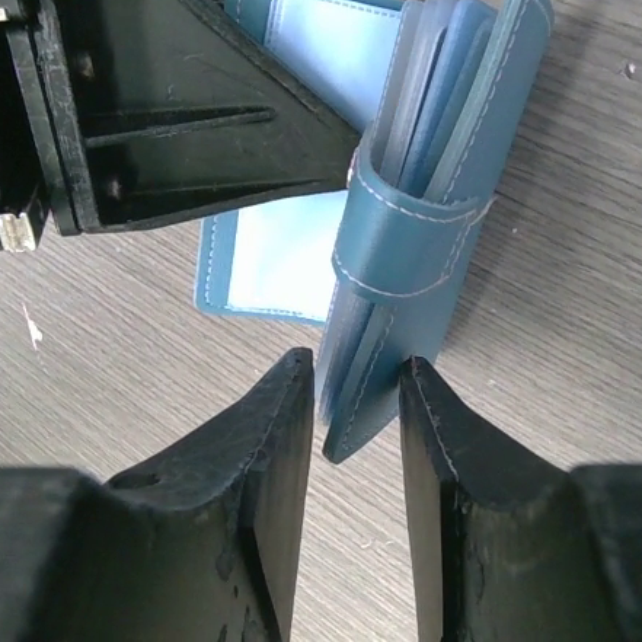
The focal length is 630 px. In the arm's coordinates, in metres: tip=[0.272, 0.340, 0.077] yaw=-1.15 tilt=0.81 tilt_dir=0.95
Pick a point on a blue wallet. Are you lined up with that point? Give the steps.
Blue wallet: at (344, 259)
Spot straight below the gripper: (354, 365)
Error right in the picture ≈ 0.008 m
Error up in the picture ≈ 0.028 m
Picture right, in the arm's axes = (cos(yaw), sin(yaw)) = (cos(-1.15), sin(-1.15)) = (0.408, -0.913)
Picture up, in the arm's axes = (-sin(yaw), cos(yaw)) = (0.913, 0.408)
Move = error right × picture right + error up × picture up = 0.008 × (0.408, -0.913) + 0.028 × (0.913, 0.408) = (0.029, 0.004) m
Goal = tip + move = (0.272, 0.340) + (0.029, 0.004) = (0.301, 0.344) m
Length of the move = √(0.029² + 0.004²) = 0.029 m
Lined up (within 0.02 m)? 0.029 ≥ 0.02, so no
